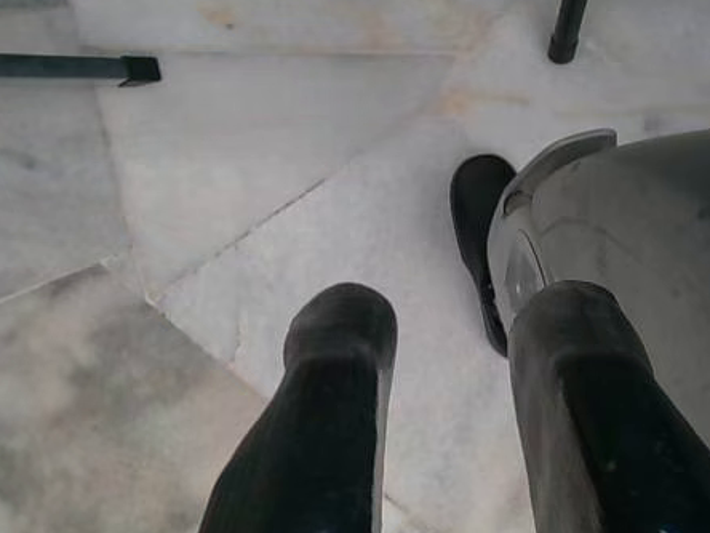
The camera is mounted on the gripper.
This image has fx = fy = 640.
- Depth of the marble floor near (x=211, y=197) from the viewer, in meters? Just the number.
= 0.592
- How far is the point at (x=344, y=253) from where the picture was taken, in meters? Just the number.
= 0.590
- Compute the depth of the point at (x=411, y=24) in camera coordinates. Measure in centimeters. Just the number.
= 56.1
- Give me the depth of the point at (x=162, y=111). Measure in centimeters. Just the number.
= 58.4
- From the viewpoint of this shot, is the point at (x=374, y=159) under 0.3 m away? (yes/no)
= no
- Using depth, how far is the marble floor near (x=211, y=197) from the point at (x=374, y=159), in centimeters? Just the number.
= 15.1
